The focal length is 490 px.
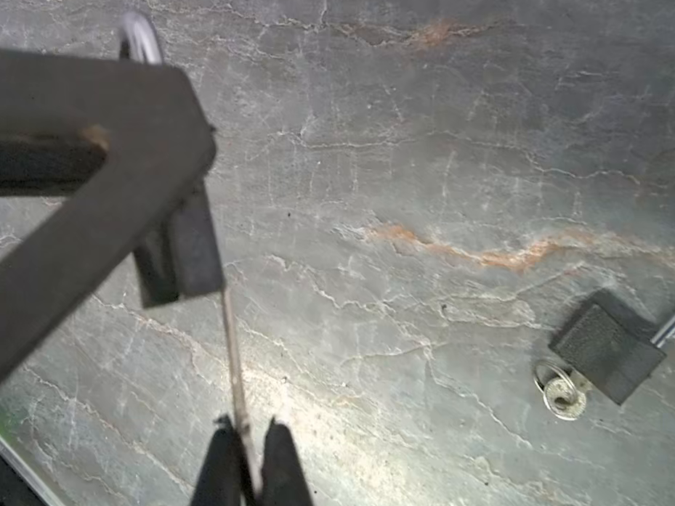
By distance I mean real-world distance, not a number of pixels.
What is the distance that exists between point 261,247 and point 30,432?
0.212m

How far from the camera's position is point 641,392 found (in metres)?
0.252

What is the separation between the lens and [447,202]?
263mm

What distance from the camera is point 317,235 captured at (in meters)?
0.277

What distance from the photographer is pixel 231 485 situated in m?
0.080

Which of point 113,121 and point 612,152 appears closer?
point 113,121

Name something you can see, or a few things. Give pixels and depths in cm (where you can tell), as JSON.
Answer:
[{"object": "thin metal key", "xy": [235, 360]}, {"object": "ring", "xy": [558, 389]}, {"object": "held padlock", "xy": [182, 255], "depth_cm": 7.2}]

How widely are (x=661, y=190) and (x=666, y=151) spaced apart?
1.6 centimetres

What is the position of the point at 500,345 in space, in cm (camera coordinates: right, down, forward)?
(7.4, 3.9, 26.1)

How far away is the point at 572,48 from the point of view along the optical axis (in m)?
0.248

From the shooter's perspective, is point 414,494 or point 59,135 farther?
point 414,494

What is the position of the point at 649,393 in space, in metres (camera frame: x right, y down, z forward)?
(0.130, 0.054, 0.251)

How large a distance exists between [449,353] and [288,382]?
8.7cm

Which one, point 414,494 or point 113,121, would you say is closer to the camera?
point 113,121

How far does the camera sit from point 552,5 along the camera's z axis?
9.77 inches

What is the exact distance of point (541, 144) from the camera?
0.253 m

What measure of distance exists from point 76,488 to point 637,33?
39.8 cm

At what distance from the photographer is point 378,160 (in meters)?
0.268
